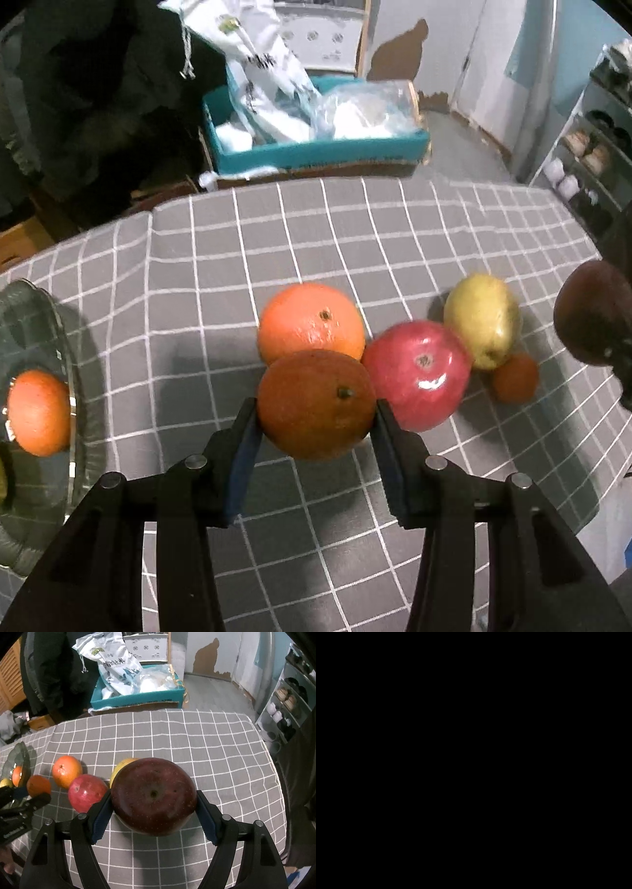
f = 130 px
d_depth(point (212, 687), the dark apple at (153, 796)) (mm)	1045
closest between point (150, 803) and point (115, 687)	point (150, 803)
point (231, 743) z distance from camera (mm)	263
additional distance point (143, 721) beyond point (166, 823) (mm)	194
